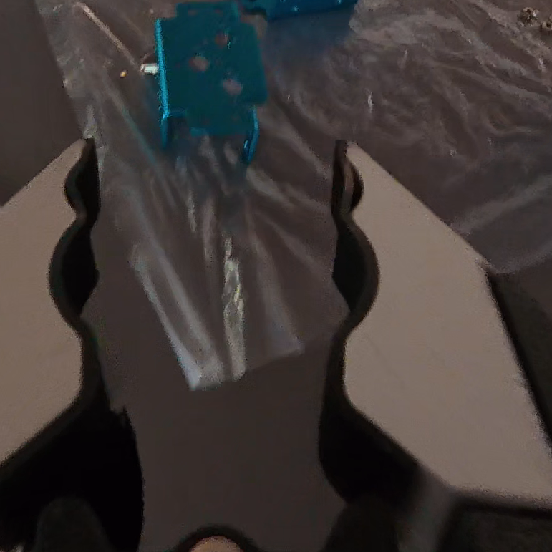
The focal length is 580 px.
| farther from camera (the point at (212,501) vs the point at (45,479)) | point at (212,501) |
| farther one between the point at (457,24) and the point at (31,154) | point at (457,24) |
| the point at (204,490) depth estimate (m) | 0.172 |
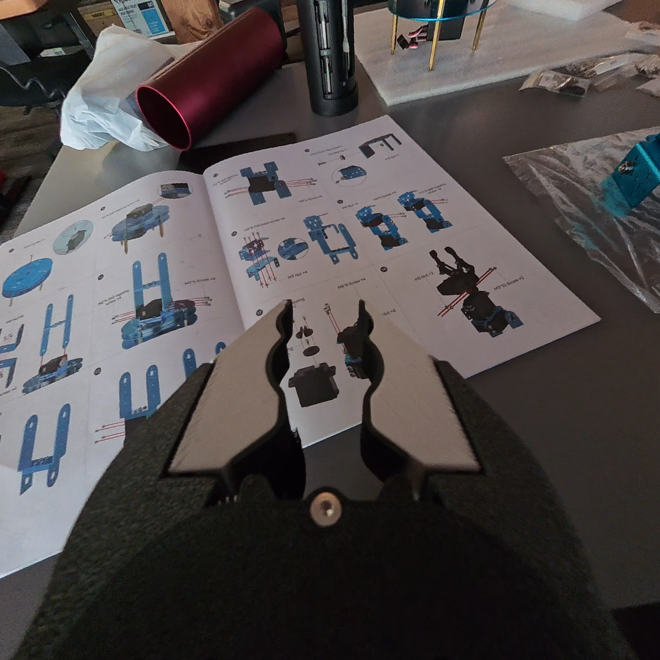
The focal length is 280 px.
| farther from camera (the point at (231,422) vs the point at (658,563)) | point at (658,563) |
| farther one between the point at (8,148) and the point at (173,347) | point at (8,148) |
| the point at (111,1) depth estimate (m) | 2.566 |
